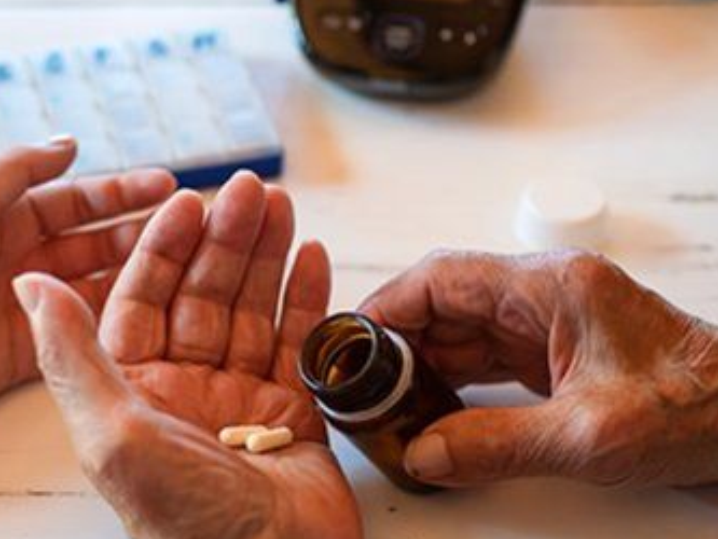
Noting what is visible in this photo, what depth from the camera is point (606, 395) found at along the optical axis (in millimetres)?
767

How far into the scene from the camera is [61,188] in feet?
2.88

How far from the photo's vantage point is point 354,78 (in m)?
1.01

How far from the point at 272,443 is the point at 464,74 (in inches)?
12.1

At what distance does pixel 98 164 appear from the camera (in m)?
0.93

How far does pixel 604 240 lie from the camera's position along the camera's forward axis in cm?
92

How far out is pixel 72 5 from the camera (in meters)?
1.06

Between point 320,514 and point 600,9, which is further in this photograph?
point 600,9

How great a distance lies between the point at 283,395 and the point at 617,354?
16 centimetres

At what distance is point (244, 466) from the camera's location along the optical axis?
2.47 feet

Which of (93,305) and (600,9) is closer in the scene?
(93,305)

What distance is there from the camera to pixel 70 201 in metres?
0.88

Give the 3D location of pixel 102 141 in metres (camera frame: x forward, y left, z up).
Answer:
(0.94, 0.14, 0.07)

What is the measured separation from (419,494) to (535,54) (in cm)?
37

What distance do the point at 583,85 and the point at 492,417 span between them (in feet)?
1.06

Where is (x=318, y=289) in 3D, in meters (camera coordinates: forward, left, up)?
(0.84, 0.02, -0.01)

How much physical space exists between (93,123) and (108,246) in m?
0.10

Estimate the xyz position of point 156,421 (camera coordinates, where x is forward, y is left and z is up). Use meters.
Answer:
(0.74, 0.09, -0.07)

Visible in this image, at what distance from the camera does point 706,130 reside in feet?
3.30

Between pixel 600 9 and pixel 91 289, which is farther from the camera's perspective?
pixel 600 9

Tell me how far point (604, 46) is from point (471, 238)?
0.70ft
